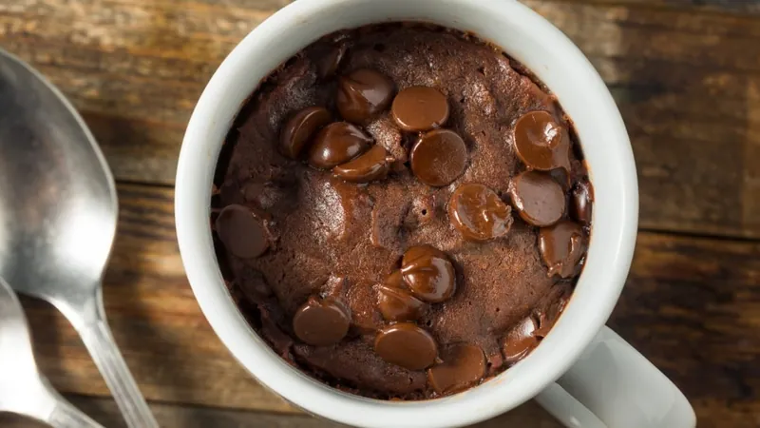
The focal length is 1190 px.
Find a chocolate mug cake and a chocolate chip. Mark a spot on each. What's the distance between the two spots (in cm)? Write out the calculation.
Chocolate mug cake: pixel (402, 211), depth ≈ 23.5 cm
Chocolate chip: pixel (337, 145), depth ≈ 23.3 cm
Difference in the image plane ≈ 1.8 cm
Depth difference = 23.5 − 23.3 = 0.2 cm
Straight-line distance = √(difference in the image plane² + depth difference²) = √(1.8² + 0.2²) = 1.8 cm
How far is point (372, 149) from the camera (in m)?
0.235
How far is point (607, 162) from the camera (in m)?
0.231
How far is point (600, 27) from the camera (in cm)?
29.1
